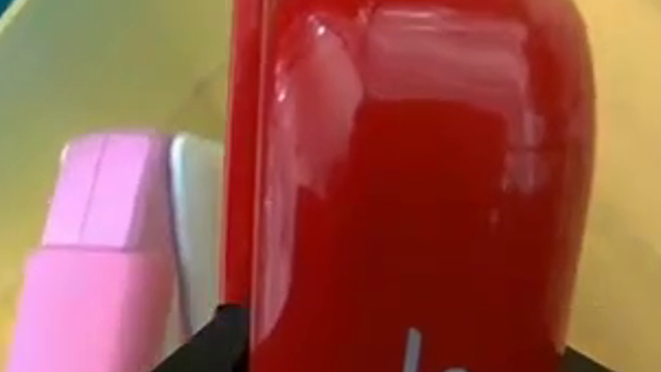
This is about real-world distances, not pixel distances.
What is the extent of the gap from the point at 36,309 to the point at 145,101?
0.061m

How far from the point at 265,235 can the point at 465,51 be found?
2.5 centimetres

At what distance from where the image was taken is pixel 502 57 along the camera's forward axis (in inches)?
2.43

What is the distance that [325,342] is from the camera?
0.066 meters

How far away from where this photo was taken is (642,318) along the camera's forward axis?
15.6cm

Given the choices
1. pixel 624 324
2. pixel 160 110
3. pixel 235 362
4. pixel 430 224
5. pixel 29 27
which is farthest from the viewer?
pixel 160 110

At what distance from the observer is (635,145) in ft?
0.509

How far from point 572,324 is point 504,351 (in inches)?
4.07

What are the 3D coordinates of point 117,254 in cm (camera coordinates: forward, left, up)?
(14.3, 4.4, -1.4)

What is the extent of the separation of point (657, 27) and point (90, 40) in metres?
0.119

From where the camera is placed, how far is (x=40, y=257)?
0.474 feet

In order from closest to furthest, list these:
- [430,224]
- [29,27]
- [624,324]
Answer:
1. [430,224]
2. [29,27]
3. [624,324]

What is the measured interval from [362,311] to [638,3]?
120mm

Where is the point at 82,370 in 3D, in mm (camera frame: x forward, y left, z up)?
(135, 49, -36)

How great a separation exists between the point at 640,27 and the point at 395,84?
4.49 inches

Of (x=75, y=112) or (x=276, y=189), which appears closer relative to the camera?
(x=276, y=189)

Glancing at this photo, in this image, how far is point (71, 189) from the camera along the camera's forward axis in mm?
150

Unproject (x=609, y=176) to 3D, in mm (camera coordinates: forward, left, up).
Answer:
(157, -61, 2)

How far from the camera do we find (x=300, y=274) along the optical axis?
0.214 feet

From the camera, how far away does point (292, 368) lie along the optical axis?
0.068 m

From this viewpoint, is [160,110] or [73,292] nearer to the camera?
[73,292]

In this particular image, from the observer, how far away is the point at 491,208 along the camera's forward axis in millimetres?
63

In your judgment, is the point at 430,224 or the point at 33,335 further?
the point at 33,335
